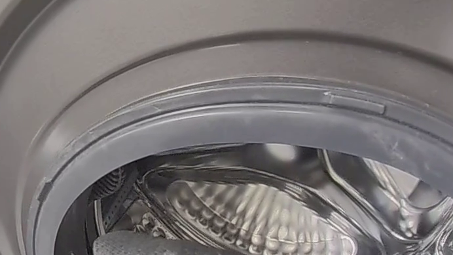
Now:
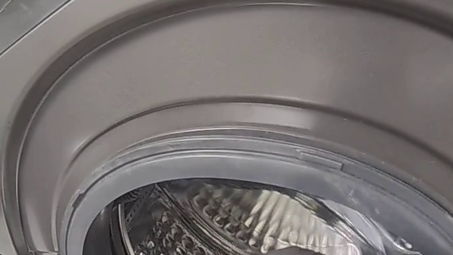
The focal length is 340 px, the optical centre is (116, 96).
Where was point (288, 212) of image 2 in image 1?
[276, 207]
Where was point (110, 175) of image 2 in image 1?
[83, 154]
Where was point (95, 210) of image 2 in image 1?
[66, 201]
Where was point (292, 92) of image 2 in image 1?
[313, 18]
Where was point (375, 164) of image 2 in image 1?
[420, 107]
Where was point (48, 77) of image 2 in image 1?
[4, 37]
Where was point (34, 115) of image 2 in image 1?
out of view
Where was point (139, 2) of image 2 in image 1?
out of view
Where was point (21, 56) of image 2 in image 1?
out of view
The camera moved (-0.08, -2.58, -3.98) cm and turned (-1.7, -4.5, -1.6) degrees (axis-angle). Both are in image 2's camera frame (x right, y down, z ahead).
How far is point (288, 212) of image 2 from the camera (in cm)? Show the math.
Same point in image 1: (276, 207)
Lens distortion: too large to triangulate
Depth: about 47.2 cm
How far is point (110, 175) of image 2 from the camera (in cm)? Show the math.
Same point in image 1: (83, 154)
Lens distortion: small
Corrected for the turn = (83, 154) rotated by (1.7, 4.5, 1.6) degrees = (108, 143)
Shift in y = 143 - 175 = -32 px
Pixels from centre = 143 - 96 = 47 px
Depth = (focal length * move down - pixels from centre * move ahead) / shift = (340 * (-2.58) - 47 * (-3.98)) / (-32) = (-877.2 - (-187.06)) / (-32) = -690.14 / (-32) = 21.6 cm
